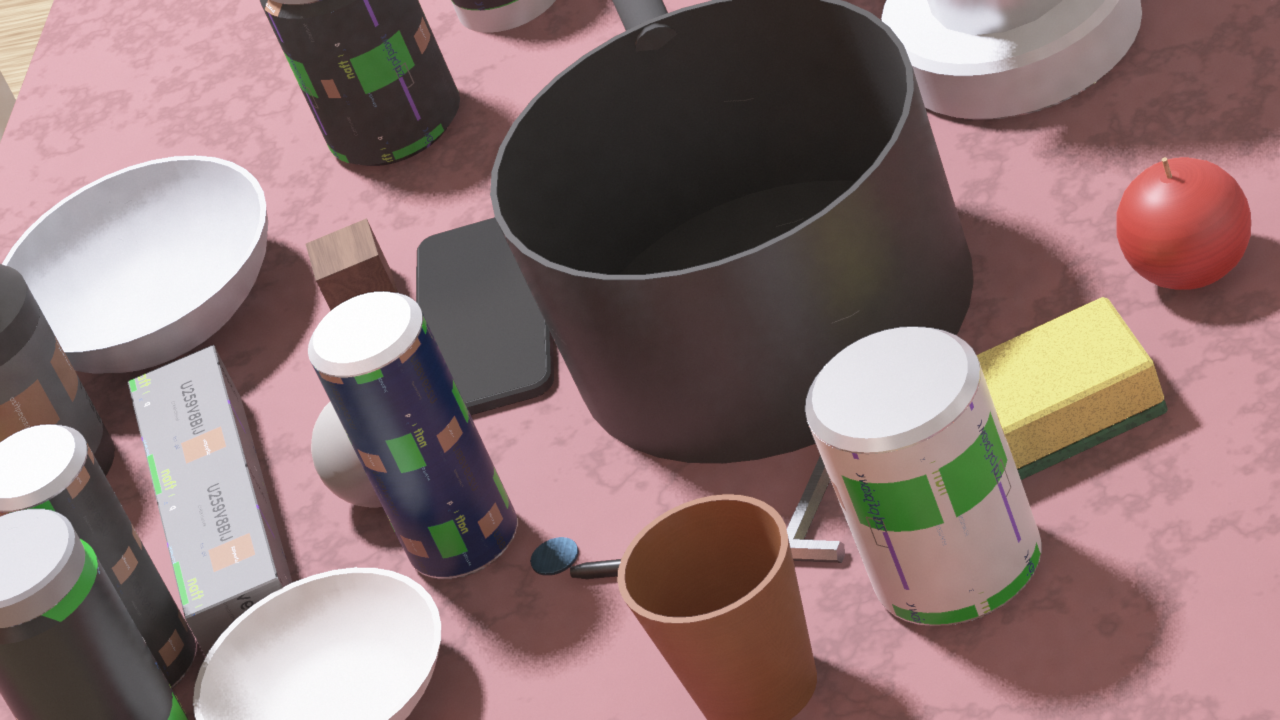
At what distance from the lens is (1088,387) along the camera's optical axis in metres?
1.66

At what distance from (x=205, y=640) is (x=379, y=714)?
100 mm

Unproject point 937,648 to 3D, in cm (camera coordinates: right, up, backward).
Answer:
(12.4, -12.0, -161.6)

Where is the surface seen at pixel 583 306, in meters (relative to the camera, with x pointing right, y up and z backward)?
(-0.025, 0.024, -1.708)

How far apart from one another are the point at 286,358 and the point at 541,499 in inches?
7.98

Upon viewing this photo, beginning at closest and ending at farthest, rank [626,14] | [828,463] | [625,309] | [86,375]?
1. [828,463]
2. [625,309]
3. [626,14]
4. [86,375]

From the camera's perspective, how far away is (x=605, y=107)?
72.14 inches

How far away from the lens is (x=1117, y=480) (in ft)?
5.44

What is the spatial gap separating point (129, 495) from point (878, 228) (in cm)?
41.1

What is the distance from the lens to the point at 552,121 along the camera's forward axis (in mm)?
1813

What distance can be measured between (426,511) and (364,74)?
331mm

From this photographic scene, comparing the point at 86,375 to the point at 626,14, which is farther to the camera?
the point at 86,375

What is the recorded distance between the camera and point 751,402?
1718mm

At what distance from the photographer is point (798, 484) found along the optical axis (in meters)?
1.72

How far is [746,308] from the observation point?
168.3 cm

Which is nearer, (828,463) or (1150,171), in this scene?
(828,463)

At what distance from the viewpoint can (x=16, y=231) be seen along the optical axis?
6.799ft

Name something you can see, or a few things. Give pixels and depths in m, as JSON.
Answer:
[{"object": "pot", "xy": [718, 181], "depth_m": 1.877}, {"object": "phone", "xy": [483, 316], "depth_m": 1.872}]
